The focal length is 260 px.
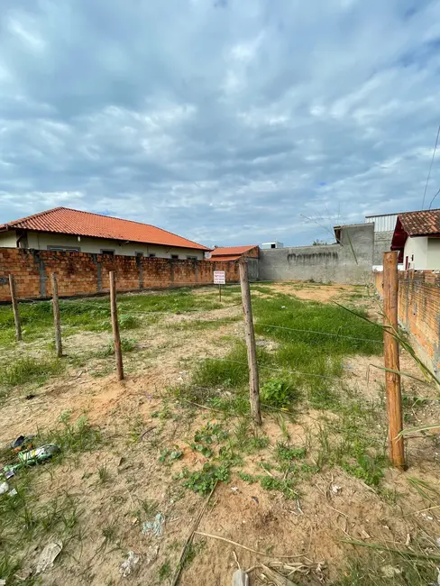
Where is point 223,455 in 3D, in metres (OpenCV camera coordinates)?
(0.03, 1.36, 2.16)

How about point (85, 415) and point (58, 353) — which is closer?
point (85, 415)

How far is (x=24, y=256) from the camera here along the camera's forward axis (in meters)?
9.90

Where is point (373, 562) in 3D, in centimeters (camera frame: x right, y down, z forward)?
(81, 141, 136)

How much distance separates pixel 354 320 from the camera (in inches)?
253

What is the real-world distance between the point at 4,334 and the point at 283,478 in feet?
22.4

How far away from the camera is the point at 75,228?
47.3 ft

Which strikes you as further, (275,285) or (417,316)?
(275,285)

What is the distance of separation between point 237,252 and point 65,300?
20.3 meters

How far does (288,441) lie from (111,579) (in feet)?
5.00

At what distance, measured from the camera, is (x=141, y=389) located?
332 centimetres

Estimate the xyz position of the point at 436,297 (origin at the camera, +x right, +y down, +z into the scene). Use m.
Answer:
(2.70, 0.06, 3.22)

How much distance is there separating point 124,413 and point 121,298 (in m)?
9.31

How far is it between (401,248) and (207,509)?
19.8 meters

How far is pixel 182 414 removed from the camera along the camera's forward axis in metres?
2.78

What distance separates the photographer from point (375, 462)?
2.01m

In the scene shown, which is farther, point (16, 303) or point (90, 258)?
point (90, 258)

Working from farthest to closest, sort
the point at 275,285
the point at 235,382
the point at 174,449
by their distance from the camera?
the point at 275,285
the point at 235,382
the point at 174,449

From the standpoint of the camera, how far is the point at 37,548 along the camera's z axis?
1479 millimetres

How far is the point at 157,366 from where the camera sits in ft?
13.4

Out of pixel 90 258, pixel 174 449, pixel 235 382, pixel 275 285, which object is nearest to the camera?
pixel 174 449

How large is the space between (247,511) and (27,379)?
3.57 metres

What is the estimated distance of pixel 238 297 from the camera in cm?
1248
